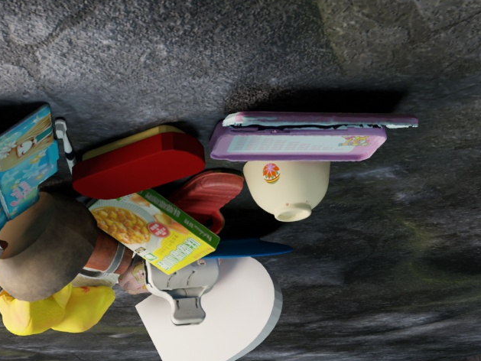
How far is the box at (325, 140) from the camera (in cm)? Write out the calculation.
Edge pixels: (216, 125), (418, 125)
True size across the view ≈ 23.7 cm
Apparent size = 418 − 216 = 202 px
Focal length ≈ 700 px
Depth = focal length × true size / apparent size = 700 × 23.7 / 202 = 82.1 cm
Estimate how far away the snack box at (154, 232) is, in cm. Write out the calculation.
Edge pixels: (97, 199), (189, 264)
True size across the view ≈ 16.2 cm
Apparent size = √((189 − 97)² + (264 − 199)²) = 113 px
Depth = focal length × true size / apparent size = 700 × 16.2 / 113 = 100.4 cm
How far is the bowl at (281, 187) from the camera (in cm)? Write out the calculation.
Edge pixels: (243, 176), (329, 176)
True size across the view ≈ 11.6 cm
Apparent size = 329 − 243 = 86 px
Depth = focal length × true size / apparent size = 700 × 11.6 / 86 = 94.4 cm
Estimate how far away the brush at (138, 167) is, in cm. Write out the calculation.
Edge pixels: (72, 186), (203, 145)
True size across the view ≈ 16.9 cm
Apparent size = √((203 − 72)² + (186 − 145)²) = 137 px
Depth = focal length × true size / apparent size = 700 × 16.9 / 137 = 86.4 cm
